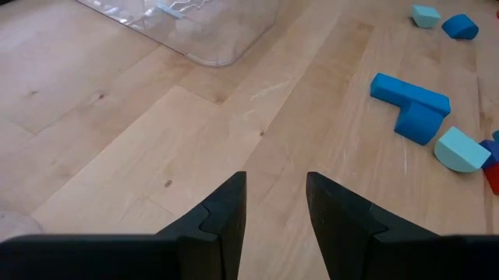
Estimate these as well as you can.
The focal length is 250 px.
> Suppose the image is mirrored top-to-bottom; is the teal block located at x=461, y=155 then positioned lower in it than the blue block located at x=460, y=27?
no
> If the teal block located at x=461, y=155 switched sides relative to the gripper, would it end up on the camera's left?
yes
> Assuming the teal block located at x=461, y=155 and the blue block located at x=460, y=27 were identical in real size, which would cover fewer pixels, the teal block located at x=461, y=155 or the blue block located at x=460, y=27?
the blue block
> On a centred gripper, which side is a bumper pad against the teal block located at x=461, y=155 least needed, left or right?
left
